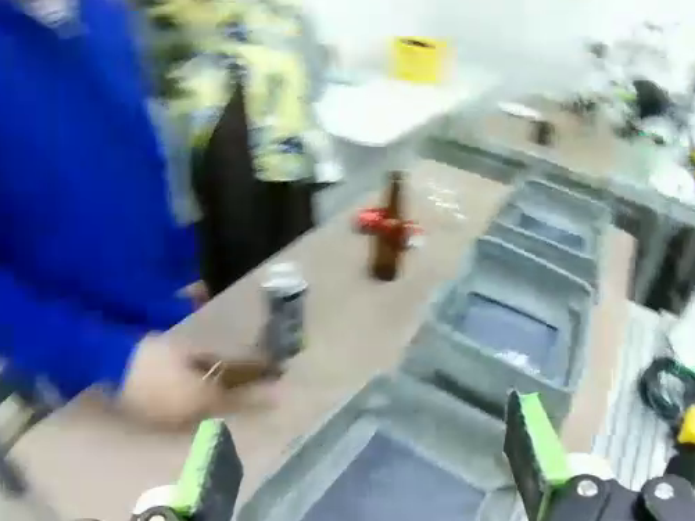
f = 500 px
Given the point at (273, 132) and the point at (118, 304), return the one farther from the camera.
A: the point at (273, 132) B: the point at (118, 304)
A
what depth is the point at (168, 251) at
A: 13.7 inches B: 29.3 inches
B
i need the depth for the point at (186, 126)
A: 15.2 inches B: 24.0 inches C: 59.3 inches D: 37.7 inches
D
From the camera's point of view, is the point at (36, 200) or the point at (237, 248) farther away?
A: the point at (237, 248) B: the point at (36, 200)
A
Need depth of the point at (534, 319) from the camera.
A: 31.1 inches B: 21.0 inches
A
I want to know how far the point at (273, 132) is from the point at (36, 200).
A: 24.0 inches B: 49.0 inches
A
What's the distance between the point at (168, 251) and the point at (186, 126)?
A: 27.6 inches B: 57.7 inches C: 13.2 inches
C
What is the Euclidean distance between the point at (118, 304) and the point at (237, 248)?
A: 38.8 inches B: 18.8 inches
B
